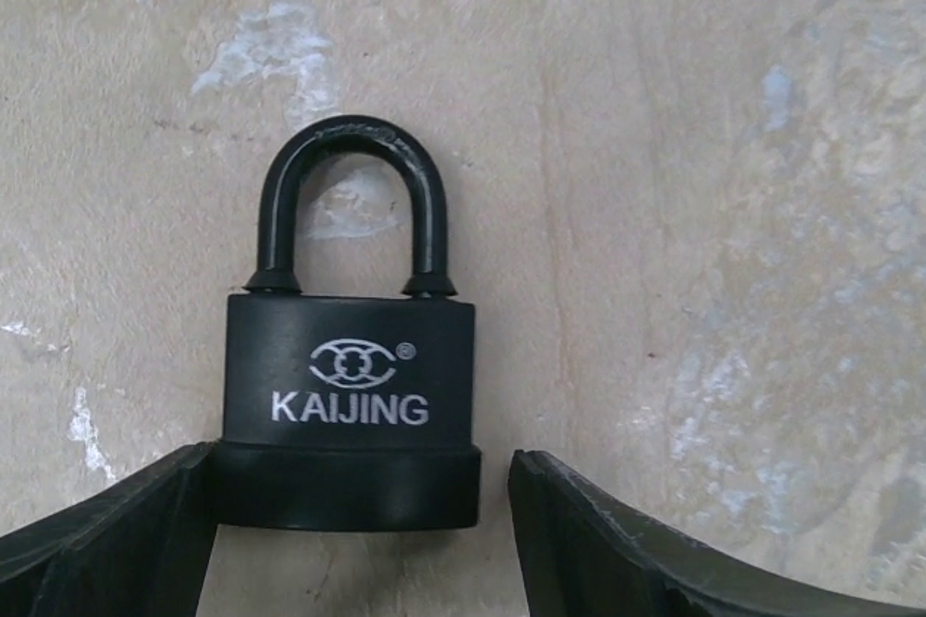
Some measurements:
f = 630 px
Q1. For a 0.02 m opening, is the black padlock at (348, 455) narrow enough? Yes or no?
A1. No.

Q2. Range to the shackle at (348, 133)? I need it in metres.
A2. 0.139 m.

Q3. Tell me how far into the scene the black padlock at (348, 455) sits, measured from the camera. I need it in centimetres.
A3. 12.6 cm.

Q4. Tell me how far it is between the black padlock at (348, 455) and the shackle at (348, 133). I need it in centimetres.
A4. 7.0 cm.

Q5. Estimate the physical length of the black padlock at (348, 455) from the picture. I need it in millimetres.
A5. 88 mm.

